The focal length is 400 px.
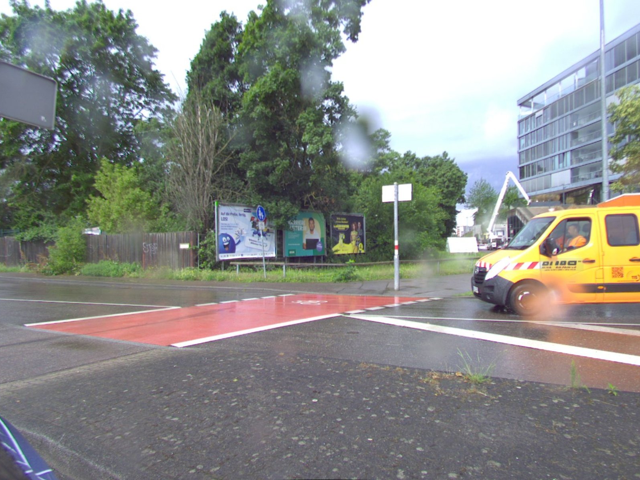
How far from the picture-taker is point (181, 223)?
2344 cm

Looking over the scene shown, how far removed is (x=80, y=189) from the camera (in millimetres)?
36569

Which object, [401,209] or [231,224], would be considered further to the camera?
[401,209]

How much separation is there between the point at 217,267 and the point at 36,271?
12.1 metres

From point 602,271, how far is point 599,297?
0.51m

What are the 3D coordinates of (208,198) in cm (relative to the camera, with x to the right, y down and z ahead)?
(-519, -190, 1874)

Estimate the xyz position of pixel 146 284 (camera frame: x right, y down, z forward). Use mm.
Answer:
(-6952, 1716, 16119)

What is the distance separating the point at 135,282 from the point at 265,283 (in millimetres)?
7382

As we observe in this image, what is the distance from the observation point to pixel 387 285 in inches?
581

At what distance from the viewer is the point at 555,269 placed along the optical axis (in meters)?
8.09

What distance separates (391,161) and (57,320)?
46.3 meters

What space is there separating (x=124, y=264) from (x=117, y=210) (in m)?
2.82

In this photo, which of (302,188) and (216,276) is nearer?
(216,276)

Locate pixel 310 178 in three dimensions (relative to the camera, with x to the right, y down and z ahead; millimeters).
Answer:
(-497, -3147, 21016)

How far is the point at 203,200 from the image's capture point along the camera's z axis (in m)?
19.1

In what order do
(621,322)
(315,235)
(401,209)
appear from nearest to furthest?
(621,322)
(315,235)
(401,209)

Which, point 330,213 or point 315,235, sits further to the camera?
point 315,235

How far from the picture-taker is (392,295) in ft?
40.0

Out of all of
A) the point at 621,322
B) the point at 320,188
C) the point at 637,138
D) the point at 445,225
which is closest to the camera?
the point at 621,322

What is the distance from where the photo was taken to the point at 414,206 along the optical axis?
96.7 feet

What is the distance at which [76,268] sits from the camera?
21.1 m

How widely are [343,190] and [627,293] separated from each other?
15621 millimetres

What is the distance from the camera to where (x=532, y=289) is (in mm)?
8291
